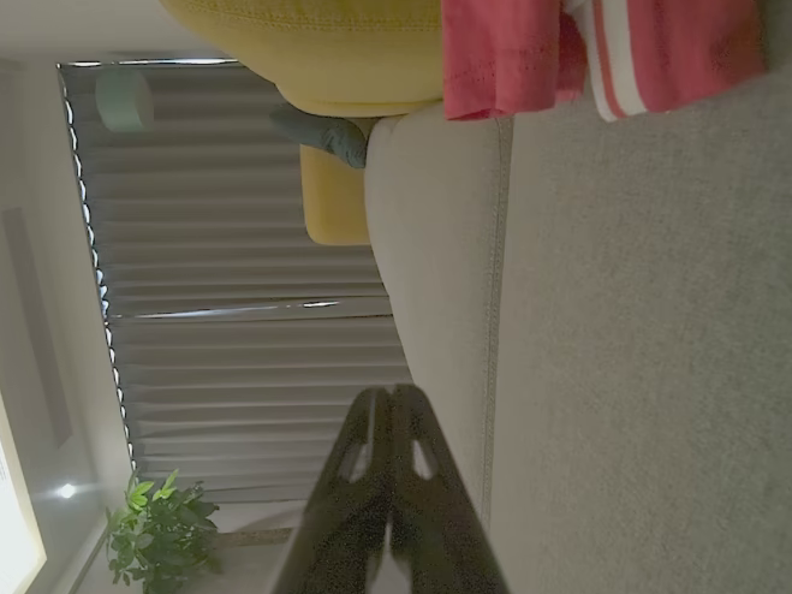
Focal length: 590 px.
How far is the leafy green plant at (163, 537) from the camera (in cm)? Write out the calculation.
Physical size ≈ 73.6 cm
Edges: (114, 580), (205, 501)
Size in the image = √((205 - 114)² + (580 - 501)²) = 121 px
Depth = focal length · physical size / size in the image = 590 · 73.6 / 121 = 358.9 cm
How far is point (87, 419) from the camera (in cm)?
415.5
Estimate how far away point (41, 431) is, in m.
3.76
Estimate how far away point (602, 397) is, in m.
0.24
